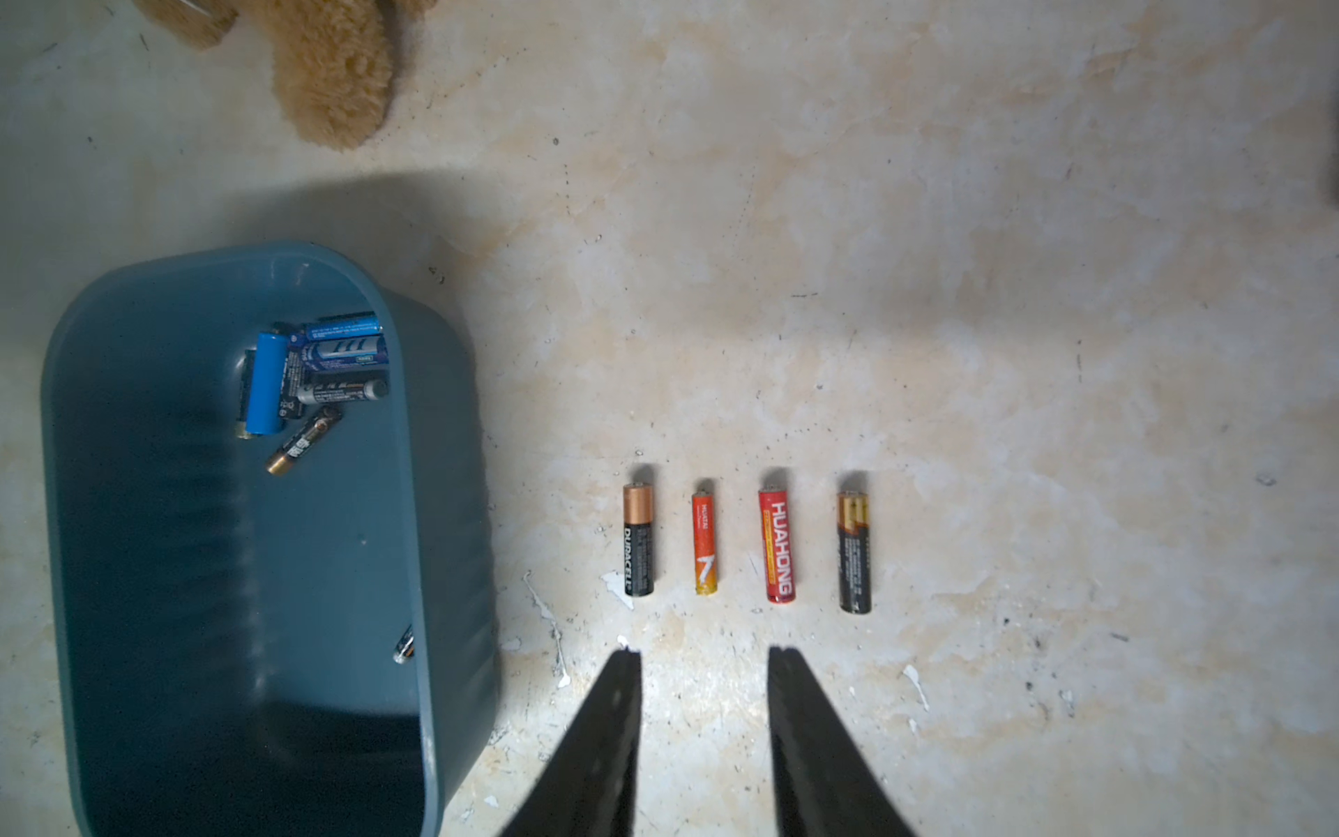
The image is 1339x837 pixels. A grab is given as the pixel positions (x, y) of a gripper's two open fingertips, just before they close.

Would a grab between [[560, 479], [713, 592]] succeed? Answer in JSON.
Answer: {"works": false, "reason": "blocked"}

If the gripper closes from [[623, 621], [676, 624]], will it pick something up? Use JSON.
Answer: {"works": false, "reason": "misses"}

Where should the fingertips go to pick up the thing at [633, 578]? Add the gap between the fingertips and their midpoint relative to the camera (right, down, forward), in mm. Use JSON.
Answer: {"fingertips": [[608, 536], [675, 534]], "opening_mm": 33, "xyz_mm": [-18, 56, 227]}

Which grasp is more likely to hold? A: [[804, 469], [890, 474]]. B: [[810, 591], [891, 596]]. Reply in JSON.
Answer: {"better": "B", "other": "misses"}

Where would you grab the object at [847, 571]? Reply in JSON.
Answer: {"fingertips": [[811, 547], [891, 549]]}

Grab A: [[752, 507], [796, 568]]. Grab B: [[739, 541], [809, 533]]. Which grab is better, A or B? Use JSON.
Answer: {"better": "B", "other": "too_narrow"}

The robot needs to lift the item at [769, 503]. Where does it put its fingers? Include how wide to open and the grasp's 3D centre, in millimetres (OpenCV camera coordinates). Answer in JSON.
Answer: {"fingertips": [[739, 543], [813, 538]], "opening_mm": 34, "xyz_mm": [45, 56, 220]}

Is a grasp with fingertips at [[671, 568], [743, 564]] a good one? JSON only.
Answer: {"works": true}

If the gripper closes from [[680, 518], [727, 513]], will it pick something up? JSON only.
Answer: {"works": true}

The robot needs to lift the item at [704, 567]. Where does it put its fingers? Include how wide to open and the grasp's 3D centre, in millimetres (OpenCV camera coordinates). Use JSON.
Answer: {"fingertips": [[701, 612], [709, 467]], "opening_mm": 65, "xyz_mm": [12, 57, 224]}

